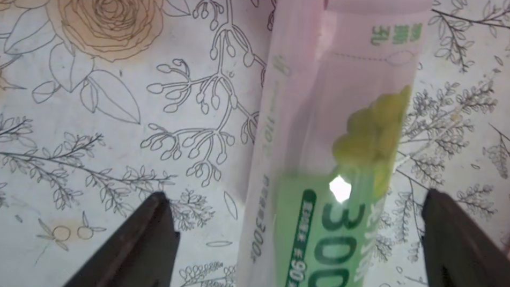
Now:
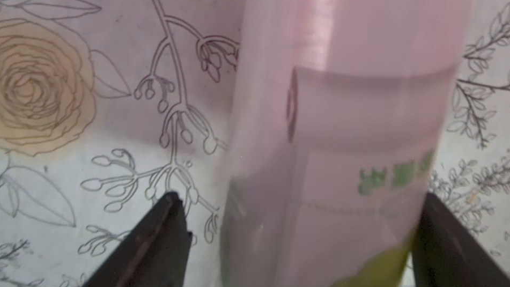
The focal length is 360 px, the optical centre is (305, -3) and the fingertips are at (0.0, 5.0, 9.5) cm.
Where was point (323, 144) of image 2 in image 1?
[347, 8]
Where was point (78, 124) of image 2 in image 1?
[148, 36]
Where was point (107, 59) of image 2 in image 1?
out of view
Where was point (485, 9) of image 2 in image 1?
out of view
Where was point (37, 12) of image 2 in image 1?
out of view
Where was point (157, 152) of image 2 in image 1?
[207, 63]
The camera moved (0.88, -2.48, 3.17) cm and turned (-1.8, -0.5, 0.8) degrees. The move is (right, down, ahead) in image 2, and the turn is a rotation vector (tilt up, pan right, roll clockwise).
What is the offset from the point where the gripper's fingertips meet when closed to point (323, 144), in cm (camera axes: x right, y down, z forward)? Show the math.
Same point in image 1: (347, 8)
Lens distortion: small
Corrected for the turn = (347, 8) rotated by (1.8, 0.5, -0.8) degrees = (350, -4)
Parallax in y = -4 - 144 = -148 px
Pixels from centre = -4 - (-3) = -1 px
Depth = (focal length · move down - pixels from centre · move ahead) / parallax = (360 · (-2.48) - (-1) · 3.17) / (-148) = (-892.8 - (-3.17)) / (-148) = -889.63 / (-148) = 6.0 cm
Right of the camera ≈ 0.3 cm
Down from the camera ≈ 2.3 cm
From the fingertips = (right, down, depth) - fingertips = (0.3, 2.3, 6.0) - (0.0, 5.0, 9.5) = (0.3, -2.7, -3.5) cm
Would closing now pinch that exact spot? no
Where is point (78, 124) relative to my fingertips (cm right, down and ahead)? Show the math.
Same point in image 1: (148, 36)
Lens distortion: small
Corrected for the turn = (148, 36) rotated by (1.8, 0.5, -0.8) degrees = (153, 27)
Parallax in y = 27 - 124 = -97 px
Pixels from centre = 27 - (-3) = 30 px
Depth = (focal length · move down - pixels from centre · move ahead) / parallax = (360 · (-2.48) - 30 · 3.17) / (-97) = (-892.8 - 95.1) / (-97) = -987.9 / (-97) = 10.2 cm
Right of the camera ≈ -6.4 cm
Down from the camera ≈ 3.3 cm
From the fingertips = (right, down, depth) - fingertips = (-6.4, 3.3, 10.2) - (0.0, 5.0, 9.5) = (-6.4, -1.7, 0.7) cm
Would closing now pinch that exact spot? no
